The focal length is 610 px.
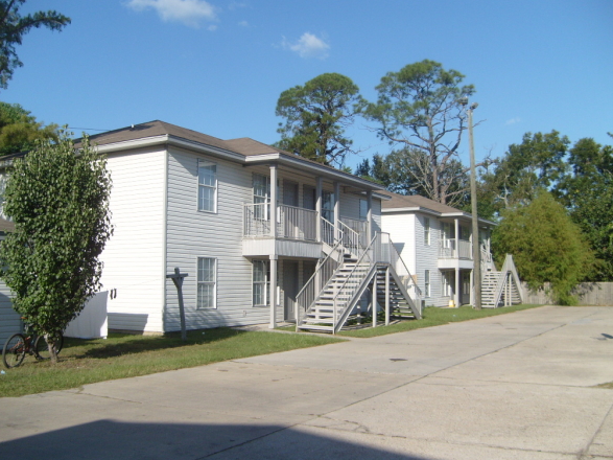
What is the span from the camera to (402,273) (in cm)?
3191

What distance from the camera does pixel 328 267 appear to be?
22.5 meters

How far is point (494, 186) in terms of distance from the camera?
56.7 meters

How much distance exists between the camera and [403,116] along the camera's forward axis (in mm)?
55007

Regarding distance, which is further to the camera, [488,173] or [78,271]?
[488,173]

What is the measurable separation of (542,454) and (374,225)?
23615 millimetres

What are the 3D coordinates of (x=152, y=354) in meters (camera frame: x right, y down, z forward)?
(-3.47, 2.82, 13.76)

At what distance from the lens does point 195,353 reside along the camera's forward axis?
13865 millimetres

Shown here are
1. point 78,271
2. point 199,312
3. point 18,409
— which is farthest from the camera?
point 199,312

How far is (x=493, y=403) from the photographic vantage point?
28.7 feet

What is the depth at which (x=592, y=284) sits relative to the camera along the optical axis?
130ft

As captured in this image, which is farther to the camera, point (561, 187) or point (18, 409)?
point (561, 187)

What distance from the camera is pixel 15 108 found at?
1632 inches

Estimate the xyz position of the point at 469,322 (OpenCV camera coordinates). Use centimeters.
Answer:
(651, 369, 2435)

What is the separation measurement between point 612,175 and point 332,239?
35.2 meters

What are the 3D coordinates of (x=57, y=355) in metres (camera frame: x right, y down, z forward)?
(-5.08, 2.57, 12.46)

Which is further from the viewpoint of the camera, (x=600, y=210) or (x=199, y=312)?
(x=600, y=210)

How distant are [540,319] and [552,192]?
111 ft

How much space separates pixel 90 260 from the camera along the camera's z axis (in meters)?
12.4

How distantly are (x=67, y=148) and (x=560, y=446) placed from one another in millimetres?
10345

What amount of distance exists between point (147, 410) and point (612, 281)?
38998mm

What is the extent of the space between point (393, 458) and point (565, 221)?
114 feet

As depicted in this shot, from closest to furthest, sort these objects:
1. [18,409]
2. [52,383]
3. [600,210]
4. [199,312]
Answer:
[18,409]
[52,383]
[199,312]
[600,210]
